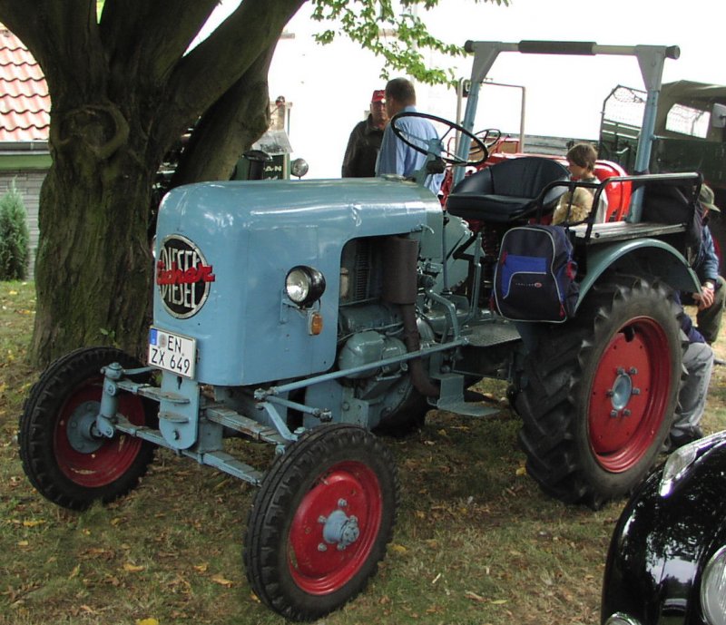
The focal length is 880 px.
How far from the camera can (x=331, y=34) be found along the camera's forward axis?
27.8 ft

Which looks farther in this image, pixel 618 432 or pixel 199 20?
pixel 199 20

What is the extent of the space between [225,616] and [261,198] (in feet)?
4.90

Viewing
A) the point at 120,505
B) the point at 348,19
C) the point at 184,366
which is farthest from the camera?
the point at 348,19

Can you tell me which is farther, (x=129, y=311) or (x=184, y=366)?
(x=129, y=311)

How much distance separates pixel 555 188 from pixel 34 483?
8.97ft

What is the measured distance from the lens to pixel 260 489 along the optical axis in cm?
292

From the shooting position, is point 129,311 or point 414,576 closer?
point 414,576

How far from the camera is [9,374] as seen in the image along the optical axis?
18.2ft

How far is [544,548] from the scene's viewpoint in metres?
3.65

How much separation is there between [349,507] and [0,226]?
8149 millimetres

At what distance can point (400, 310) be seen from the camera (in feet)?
12.5

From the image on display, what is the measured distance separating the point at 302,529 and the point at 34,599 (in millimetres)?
1025

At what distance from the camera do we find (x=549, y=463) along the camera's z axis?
12.3 feet

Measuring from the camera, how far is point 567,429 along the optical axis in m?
3.68

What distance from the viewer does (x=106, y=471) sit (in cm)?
385

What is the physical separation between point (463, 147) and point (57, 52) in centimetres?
229

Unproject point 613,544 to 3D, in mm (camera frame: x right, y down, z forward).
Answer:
(684, 633, 2412)

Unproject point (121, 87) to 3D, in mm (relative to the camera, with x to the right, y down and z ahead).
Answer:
(-1385, -1289, 5066)

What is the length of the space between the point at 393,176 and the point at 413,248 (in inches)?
21.7

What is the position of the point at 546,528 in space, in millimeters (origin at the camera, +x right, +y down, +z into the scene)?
(793, 932, 3818)

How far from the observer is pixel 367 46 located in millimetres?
8773

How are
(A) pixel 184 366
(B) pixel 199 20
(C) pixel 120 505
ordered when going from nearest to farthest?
1. (A) pixel 184 366
2. (C) pixel 120 505
3. (B) pixel 199 20
